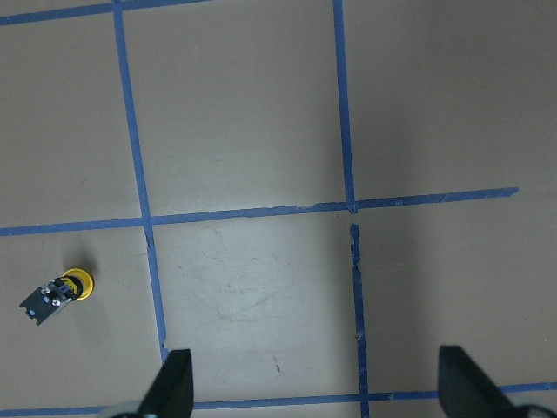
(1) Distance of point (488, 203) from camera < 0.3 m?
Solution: nope
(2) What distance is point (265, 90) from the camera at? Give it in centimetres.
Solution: 44 cm
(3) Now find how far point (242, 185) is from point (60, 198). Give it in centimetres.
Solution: 21 cm
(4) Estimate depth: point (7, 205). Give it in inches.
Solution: 19 in
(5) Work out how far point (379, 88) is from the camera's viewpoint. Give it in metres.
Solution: 0.44 m
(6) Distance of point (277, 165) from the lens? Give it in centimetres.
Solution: 46 cm
